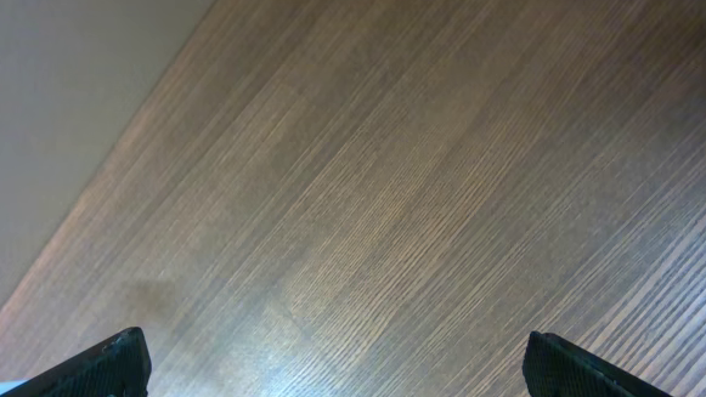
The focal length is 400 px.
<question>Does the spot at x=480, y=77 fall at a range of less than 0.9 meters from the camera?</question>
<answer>Yes</answer>
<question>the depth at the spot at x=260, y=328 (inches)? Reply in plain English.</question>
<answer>From the viewpoint of this photo, the spot at x=260, y=328 is 14.6 inches away.</answer>
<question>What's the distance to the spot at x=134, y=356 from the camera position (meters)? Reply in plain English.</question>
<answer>In camera coordinates, the spot at x=134, y=356 has a depth of 0.086 meters.</answer>
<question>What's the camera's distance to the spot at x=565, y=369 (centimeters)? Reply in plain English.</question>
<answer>The distance between the lens and the spot at x=565, y=369 is 7.9 centimeters.</answer>
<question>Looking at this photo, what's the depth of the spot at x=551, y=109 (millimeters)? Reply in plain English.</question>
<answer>From the viewpoint of this photo, the spot at x=551, y=109 is 327 millimeters away.</answer>
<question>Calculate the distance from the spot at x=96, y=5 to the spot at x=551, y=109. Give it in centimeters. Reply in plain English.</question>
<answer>Taking depth into account, the spot at x=96, y=5 and the spot at x=551, y=109 are 43.7 centimeters apart.</answer>
